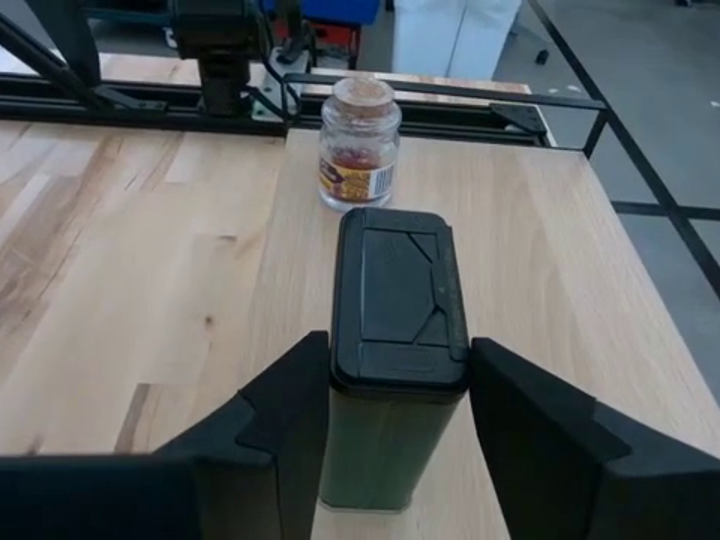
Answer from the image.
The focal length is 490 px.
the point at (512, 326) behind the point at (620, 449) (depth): 16.1 cm
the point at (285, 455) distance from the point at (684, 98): 296.7 cm
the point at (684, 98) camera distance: 239.4 cm
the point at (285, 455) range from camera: 6.2 cm
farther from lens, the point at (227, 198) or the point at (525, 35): The point at (525, 35)
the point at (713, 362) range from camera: 132.3 cm
